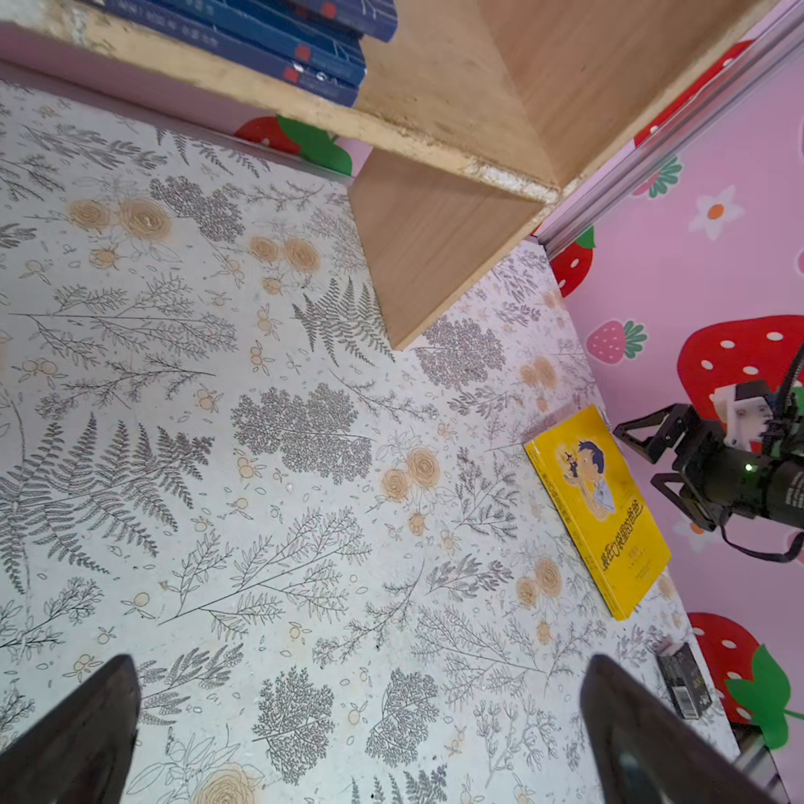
In gripper coordinates, how is the navy book near 339,90 offset from the fingertips? No need to be exact.
Left 1 cm / up 12 cm / forward 18 cm
